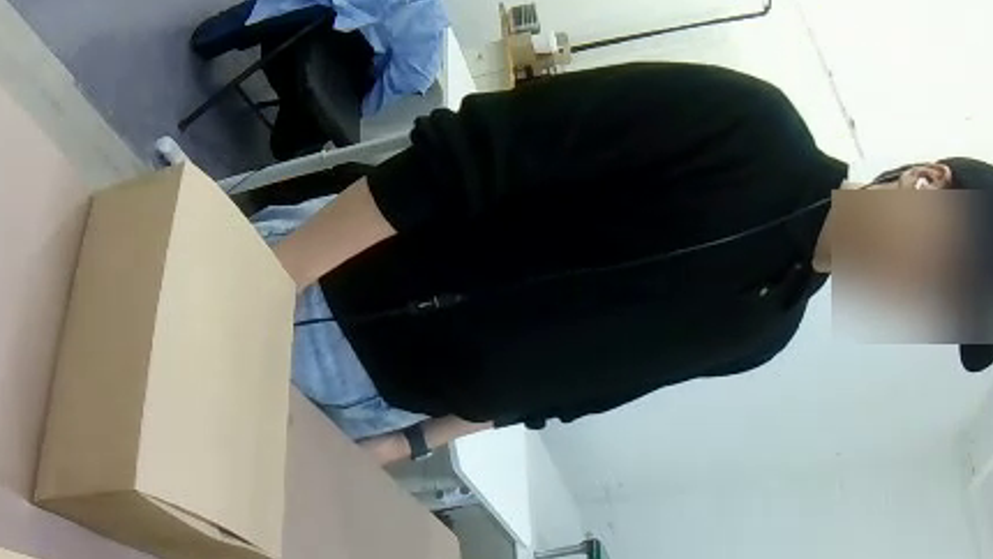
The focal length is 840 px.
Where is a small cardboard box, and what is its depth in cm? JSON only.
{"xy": [167, 412], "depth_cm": 48.9}
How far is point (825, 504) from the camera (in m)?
3.742
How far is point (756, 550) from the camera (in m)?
3.720
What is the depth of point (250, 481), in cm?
57.2
